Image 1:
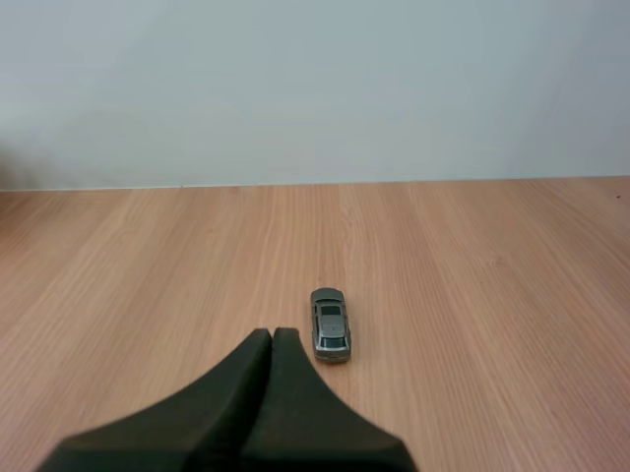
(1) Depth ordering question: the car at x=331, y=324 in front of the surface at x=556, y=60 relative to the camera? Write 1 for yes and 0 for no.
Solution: 1
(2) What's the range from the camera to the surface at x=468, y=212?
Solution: approximately 0.419 m
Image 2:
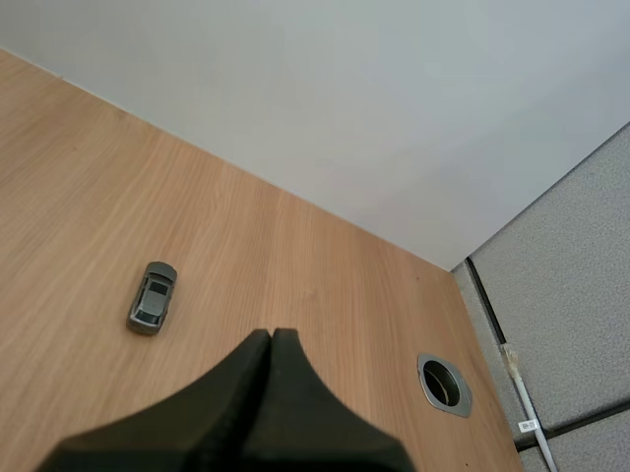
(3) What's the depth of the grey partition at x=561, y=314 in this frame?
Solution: approximately 0.458 m
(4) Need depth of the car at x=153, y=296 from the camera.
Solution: approximately 0.296 m
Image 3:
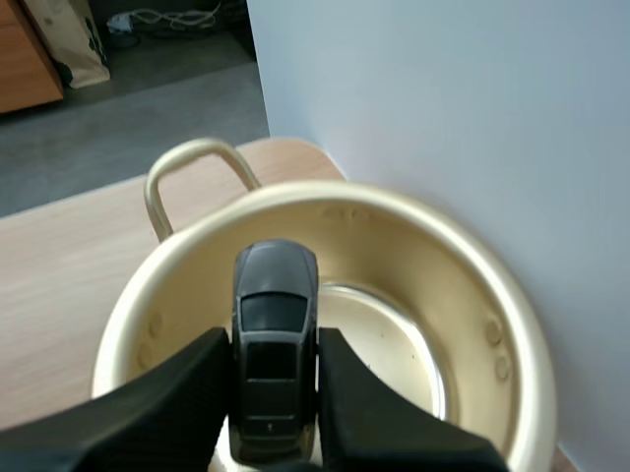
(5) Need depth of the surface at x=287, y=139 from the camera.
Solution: approximately 0.335 m
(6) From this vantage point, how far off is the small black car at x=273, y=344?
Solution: approximately 0.103 m
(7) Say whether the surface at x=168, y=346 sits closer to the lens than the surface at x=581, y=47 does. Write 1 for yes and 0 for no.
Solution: 0
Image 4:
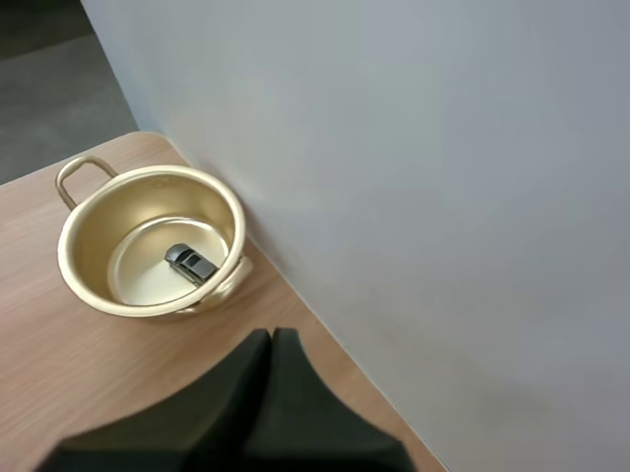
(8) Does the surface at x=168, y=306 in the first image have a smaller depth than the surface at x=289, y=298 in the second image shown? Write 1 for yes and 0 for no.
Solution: 1
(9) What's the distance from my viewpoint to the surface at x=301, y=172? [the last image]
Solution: approximately 0.248 m
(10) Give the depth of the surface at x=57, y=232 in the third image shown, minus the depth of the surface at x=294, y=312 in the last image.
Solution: -0.124 m
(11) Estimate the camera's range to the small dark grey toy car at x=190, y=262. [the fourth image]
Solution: approximately 0.378 m
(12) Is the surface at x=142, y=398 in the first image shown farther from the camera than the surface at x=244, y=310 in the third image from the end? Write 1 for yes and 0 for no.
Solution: 0
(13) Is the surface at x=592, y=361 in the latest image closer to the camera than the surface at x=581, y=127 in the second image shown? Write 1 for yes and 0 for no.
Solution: 1
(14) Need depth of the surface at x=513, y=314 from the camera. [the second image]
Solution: approximately 0.517 m
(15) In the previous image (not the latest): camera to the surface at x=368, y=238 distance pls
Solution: approximately 0.195 m
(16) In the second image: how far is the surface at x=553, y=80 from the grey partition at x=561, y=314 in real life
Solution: approximately 0.276 m
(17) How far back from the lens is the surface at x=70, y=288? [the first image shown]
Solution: approximately 0.334 m
